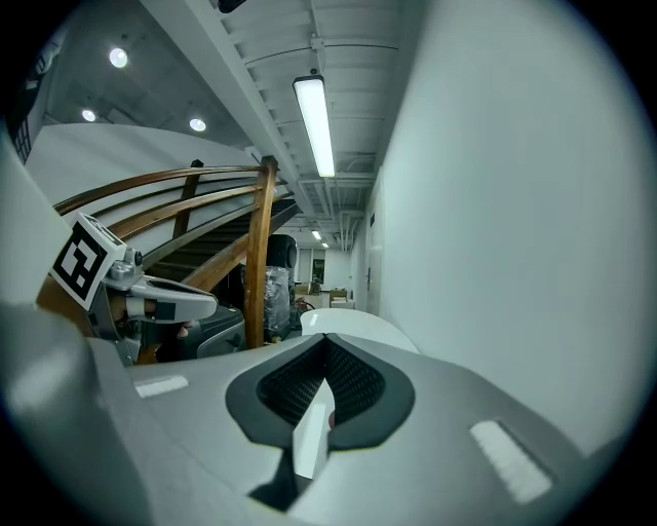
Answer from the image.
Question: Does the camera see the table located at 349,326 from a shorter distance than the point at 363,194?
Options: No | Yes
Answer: Yes

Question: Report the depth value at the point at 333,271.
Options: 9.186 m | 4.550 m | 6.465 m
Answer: 4.550 m

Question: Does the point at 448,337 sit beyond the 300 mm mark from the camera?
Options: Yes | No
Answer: Yes

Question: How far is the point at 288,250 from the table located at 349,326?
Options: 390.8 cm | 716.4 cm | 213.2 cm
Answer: 213.2 cm

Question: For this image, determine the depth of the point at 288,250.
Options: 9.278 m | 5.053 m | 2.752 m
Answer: 2.752 m

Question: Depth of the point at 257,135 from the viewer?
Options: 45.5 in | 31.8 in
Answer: 45.5 in

